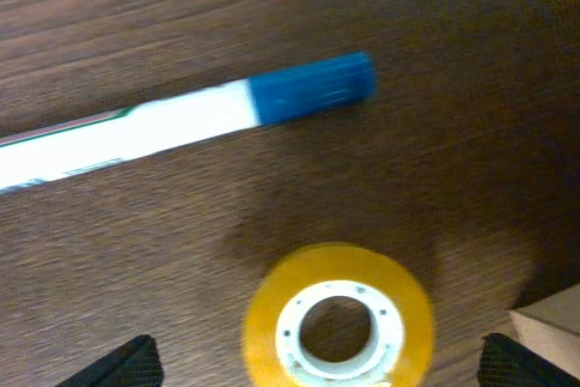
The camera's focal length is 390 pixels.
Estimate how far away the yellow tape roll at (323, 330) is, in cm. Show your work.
Physical size: about 5.5 cm
Edges: (255, 296), (421, 379)
Apparent size = sqrt((421 - 255)^2 + (379 - 296)^2) = 186 px
Depth = focal length * physical size / apparent size = 390 * 5.5 / 186 = 11.5 cm
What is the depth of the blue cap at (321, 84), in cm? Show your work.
Physical size: about 3.9 cm
Edges: (255, 102), (373, 72)
Apparent size = sqrt((373 - 255)^2 + (102 - 72)^2) = 122 px
Depth = focal length * physical size / apparent size = 390 * 3.9 / 122 = 12.5 cm
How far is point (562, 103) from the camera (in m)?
0.14
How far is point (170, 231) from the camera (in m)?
0.13
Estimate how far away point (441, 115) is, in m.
0.14
